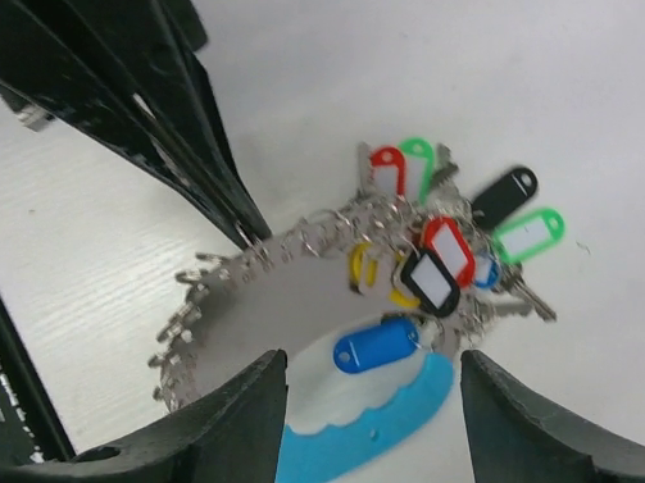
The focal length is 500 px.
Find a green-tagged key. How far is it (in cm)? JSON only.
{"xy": [527, 236], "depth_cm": 29.3}
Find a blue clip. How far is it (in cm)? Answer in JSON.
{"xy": [313, 460], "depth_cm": 26.4}
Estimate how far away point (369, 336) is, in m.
0.272
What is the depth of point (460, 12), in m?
0.302
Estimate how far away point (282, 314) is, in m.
0.219
